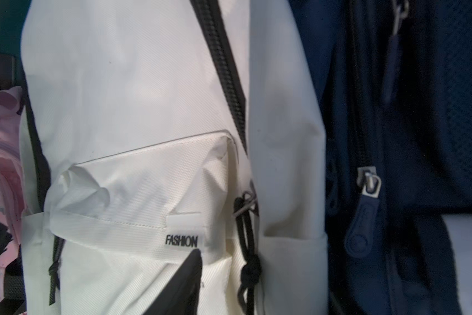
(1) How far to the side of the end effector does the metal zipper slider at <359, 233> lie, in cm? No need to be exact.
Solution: 5 centimeters right
